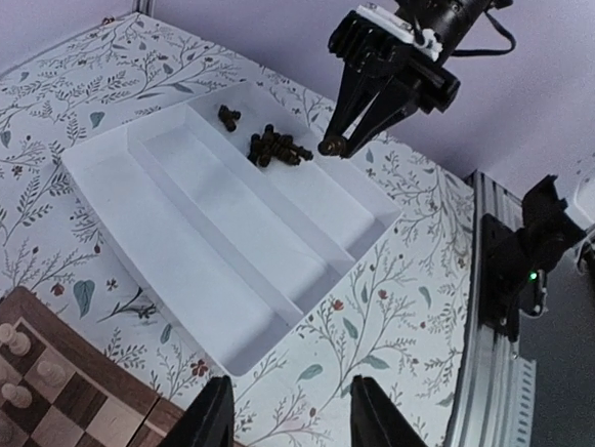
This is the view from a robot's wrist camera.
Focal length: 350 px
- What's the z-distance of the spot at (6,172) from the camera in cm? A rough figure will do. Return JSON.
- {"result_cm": 28}
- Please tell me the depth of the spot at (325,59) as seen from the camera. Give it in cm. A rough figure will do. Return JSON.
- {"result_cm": 54}
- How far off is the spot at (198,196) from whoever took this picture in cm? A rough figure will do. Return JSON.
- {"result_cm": 34}
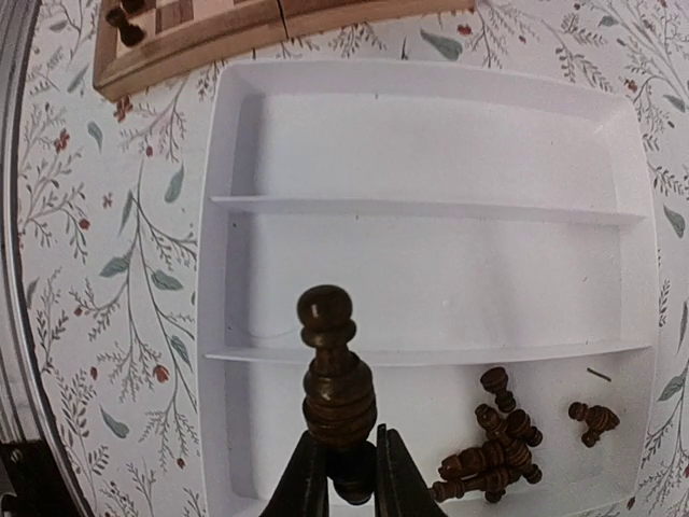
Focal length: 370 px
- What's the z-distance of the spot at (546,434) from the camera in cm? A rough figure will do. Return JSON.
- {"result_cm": 19}
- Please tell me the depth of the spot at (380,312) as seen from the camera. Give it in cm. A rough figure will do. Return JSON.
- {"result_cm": 20}
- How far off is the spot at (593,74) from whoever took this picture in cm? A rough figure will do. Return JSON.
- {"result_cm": 22}
